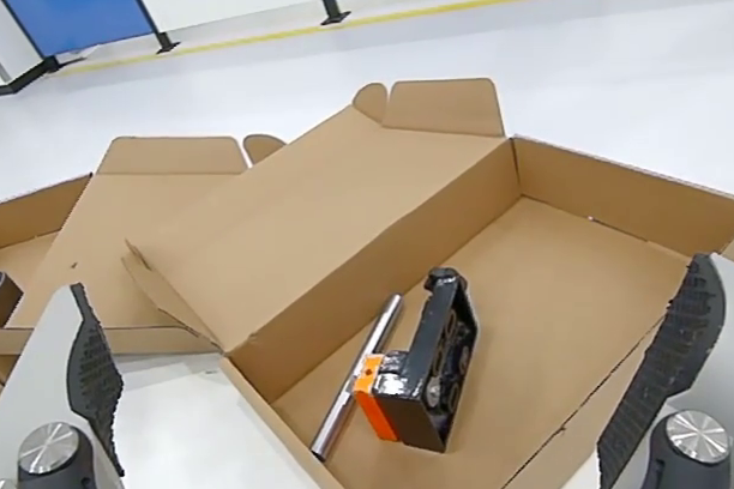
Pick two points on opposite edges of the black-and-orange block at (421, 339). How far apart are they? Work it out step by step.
True size ≈ 12.4 cm
Edge pixels: (393, 439), (441, 268)
Apparent size = √((441 − 393)² + (439 − 268)²) = 178 px
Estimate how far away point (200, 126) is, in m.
2.678
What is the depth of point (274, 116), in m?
2.506
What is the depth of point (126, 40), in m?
4.153
